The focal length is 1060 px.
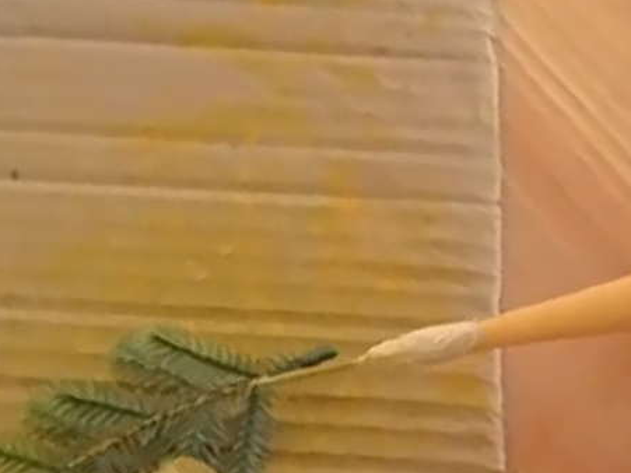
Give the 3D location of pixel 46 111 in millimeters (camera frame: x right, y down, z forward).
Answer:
(-76, -35, 297)

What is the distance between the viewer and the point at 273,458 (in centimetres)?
26.4

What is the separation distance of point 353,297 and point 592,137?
0.09 meters

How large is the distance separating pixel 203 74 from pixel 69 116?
4.0 centimetres

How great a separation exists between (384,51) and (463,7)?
0.03m

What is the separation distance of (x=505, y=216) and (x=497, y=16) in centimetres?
6.3

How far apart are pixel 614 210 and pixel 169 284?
12.5cm

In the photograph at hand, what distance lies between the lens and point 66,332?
0.899ft

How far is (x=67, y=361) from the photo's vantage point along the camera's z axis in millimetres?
271

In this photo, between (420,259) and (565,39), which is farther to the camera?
(565,39)

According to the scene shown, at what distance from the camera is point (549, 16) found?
12.84 inches

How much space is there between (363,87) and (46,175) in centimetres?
9.3

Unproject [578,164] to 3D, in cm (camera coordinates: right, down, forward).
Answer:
(7.4, -2.0, 30.9)

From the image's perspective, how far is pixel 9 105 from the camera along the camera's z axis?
297mm

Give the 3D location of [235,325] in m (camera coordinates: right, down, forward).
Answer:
(-0.021, 0.023, 0.277)

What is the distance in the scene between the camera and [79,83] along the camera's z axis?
0.30 metres

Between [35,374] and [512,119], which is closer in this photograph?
[35,374]

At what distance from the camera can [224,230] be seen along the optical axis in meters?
0.29

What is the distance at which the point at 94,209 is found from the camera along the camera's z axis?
28.8cm

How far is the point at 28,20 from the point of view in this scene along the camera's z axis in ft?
1.00
